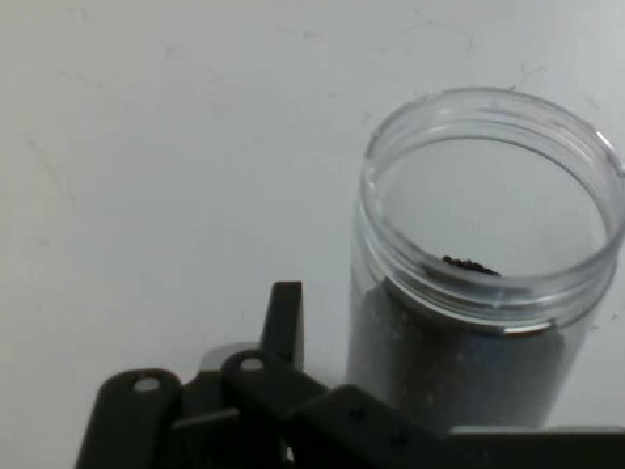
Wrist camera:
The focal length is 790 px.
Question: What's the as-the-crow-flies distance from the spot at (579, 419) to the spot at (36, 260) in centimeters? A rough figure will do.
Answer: about 26 cm

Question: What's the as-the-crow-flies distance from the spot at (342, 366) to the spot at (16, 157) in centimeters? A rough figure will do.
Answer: about 21 cm

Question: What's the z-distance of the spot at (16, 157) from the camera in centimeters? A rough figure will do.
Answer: about 43 cm

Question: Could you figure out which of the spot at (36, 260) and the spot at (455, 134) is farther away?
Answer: the spot at (36, 260)

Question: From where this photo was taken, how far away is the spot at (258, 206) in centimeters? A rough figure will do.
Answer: about 41 cm

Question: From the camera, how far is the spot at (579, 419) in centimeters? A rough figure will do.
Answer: about 33 cm

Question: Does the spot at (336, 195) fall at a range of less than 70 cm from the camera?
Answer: yes

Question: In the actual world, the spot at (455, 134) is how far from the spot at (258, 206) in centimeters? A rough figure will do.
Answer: about 22 cm

